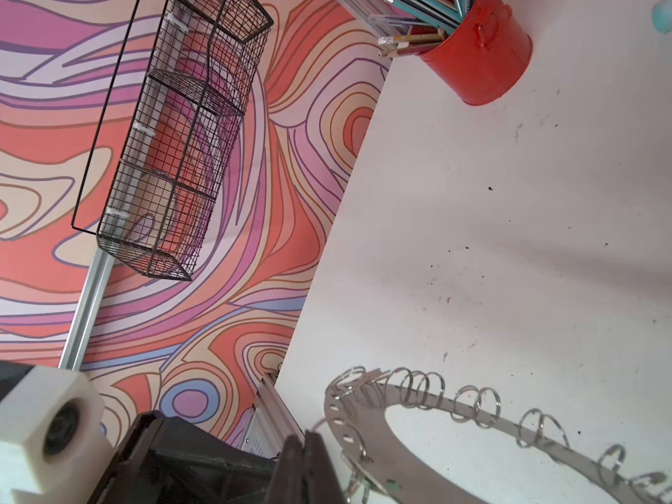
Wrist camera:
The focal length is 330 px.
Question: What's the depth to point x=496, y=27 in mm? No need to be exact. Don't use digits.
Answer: three hundred ninety-seven millimetres

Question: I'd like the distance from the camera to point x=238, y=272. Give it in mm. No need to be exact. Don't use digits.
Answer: six hundred thirty-four millimetres

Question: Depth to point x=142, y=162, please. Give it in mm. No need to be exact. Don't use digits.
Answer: four hundred eighty-three millimetres

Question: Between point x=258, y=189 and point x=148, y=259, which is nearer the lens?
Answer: point x=148, y=259

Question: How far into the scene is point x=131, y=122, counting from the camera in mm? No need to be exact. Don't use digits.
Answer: four hundred sixty-one millimetres

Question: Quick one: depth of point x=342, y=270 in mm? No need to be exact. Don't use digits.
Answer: six hundred one millimetres

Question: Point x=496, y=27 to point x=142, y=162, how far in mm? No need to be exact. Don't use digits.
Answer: five hundred millimetres

